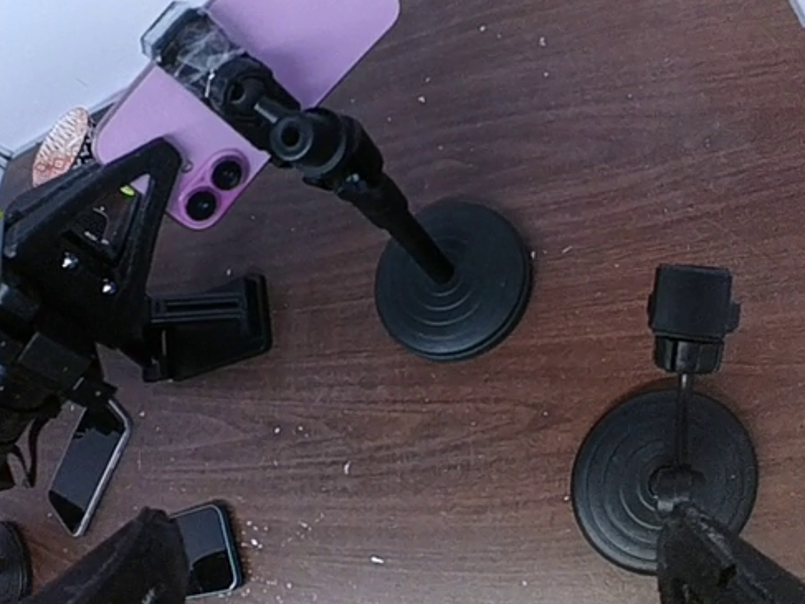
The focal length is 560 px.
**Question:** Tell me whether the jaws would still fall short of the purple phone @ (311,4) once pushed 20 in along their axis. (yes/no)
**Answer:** no

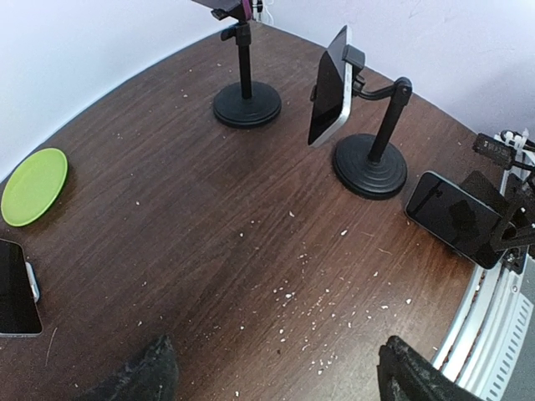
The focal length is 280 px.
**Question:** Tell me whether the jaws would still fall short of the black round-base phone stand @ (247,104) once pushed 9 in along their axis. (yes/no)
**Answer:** yes

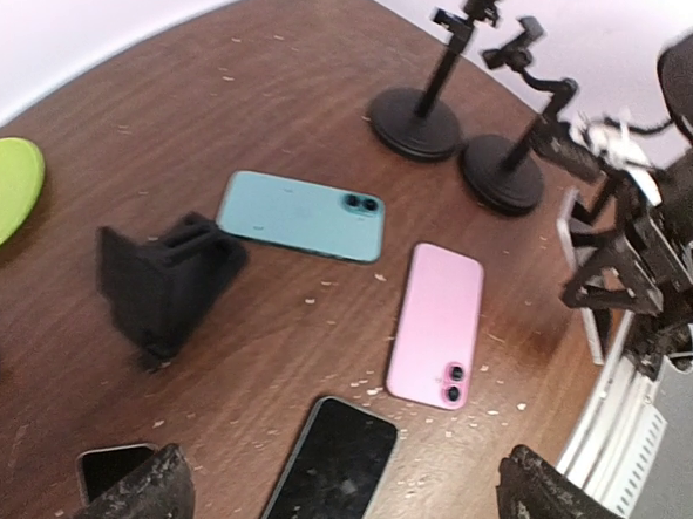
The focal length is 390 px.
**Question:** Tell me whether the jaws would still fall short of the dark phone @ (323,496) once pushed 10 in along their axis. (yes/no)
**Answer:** no

